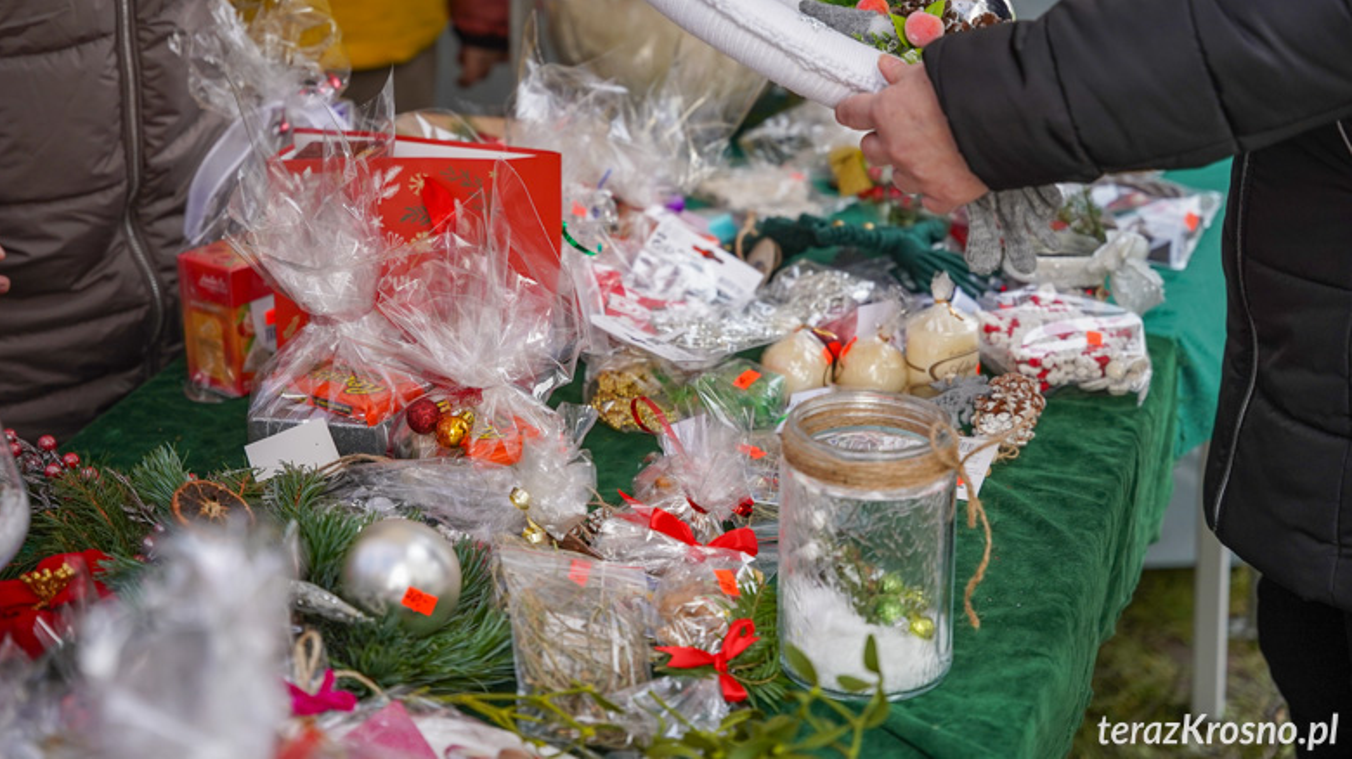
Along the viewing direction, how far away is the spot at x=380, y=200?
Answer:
1.36 m
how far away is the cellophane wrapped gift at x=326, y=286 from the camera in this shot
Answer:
1.30 m
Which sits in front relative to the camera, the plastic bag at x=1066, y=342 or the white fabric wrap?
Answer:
the white fabric wrap
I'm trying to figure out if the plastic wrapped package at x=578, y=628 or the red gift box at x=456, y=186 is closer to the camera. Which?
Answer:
the plastic wrapped package
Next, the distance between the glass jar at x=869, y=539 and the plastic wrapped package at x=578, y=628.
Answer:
0.18 m
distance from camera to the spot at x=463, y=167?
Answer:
1.37 m
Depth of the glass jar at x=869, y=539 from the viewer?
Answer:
1.05 m
